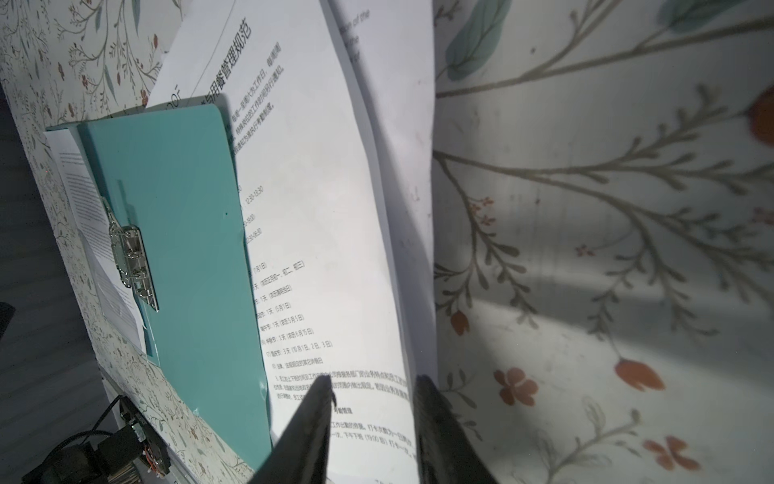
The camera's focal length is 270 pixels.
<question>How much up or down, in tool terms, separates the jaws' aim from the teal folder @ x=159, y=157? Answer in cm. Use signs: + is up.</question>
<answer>+4.1</answer>
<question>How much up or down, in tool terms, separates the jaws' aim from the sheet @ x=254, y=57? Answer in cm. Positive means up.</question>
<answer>+10.1</answer>
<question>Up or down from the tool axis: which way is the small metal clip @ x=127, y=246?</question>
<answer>down</answer>
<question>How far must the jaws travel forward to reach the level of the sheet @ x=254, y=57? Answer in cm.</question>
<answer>9.9</answer>
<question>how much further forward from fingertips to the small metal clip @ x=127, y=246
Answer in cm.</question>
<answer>22.0</answer>
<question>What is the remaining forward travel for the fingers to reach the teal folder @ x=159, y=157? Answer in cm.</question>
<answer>17.0</answer>
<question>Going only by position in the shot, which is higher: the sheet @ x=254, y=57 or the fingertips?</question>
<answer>the sheet @ x=254, y=57</answer>
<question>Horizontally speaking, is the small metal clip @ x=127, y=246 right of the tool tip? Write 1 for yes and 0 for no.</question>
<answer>0</answer>
